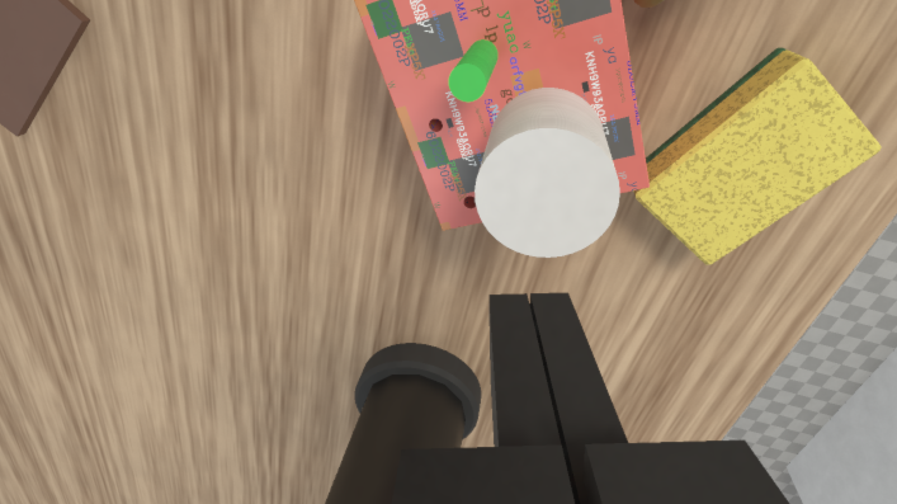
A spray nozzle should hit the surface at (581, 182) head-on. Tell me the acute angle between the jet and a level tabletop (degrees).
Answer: 90
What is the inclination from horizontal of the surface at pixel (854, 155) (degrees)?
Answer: 0
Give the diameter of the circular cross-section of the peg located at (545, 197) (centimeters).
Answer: 4.6
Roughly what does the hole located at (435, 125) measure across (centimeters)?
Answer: 0.6
